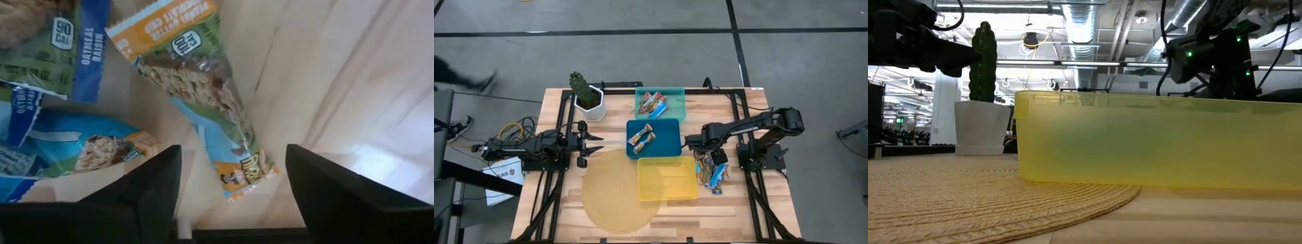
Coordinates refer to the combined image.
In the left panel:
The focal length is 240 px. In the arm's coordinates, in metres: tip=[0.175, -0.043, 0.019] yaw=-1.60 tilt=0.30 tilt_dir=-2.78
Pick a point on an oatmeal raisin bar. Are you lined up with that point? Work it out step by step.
Oatmeal raisin bar: pixel (45, 42)
Spot straight below the gripper: (227, 126)
Gap right in the picture: about -0.069 m
Gap up in the picture: about 0.049 m
Picture right, in the arm's axes = (cos(yaw), sin(yaw)) = (cos(-1.60), sin(-1.60)) = (-0.029, -1.000)
Picture up, in the arm's axes = (-sin(yaw), cos(yaw)) = (1.000, -0.029)
Move = gap right * picture right + gap up * picture up = -0.069 * (-0.029, -1.000) + 0.049 * (1.000, -0.029) = (0.051, 0.068) m
Target = tip + move = (0.175, -0.043) + (0.051, 0.068) = (0.226, 0.025) m
Length of the move = sqrt(0.051^2 + 0.068^2) = 0.085 m
Lined up (within 0.02 m)? 0.085 >= 0.02, so no
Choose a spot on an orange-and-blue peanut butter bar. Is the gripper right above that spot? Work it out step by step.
Orange-and-blue peanut butter bar: pixel (204, 93)
Spot straight below the gripper: (227, 126)
Gap right in the picture: about -0.012 m
Gap up in the picture: about 0.021 m
Picture right, in the arm's axes = (cos(yaw), sin(yaw)) = (cos(-1.60), sin(-1.60)) = (-0.029, -1.000)
Picture up, in the arm's axes = (-sin(yaw), cos(yaw)) = (1.000, -0.029)
Move = gap right * picture right + gap up * picture up = -0.012 * (-0.029, -1.000) + 0.021 * (1.000, -0.029) = (0.021, 0.011) m
Target = tip + move = (0.175, -0.043) + (0.021, 0.011) = (0.196, -0.032) m
Length of the move = sqrt(0.021^2 + 0.011^2) = 0.024 m
Lined up (within 0.02 m)? 0.024 >= 0.02, so no
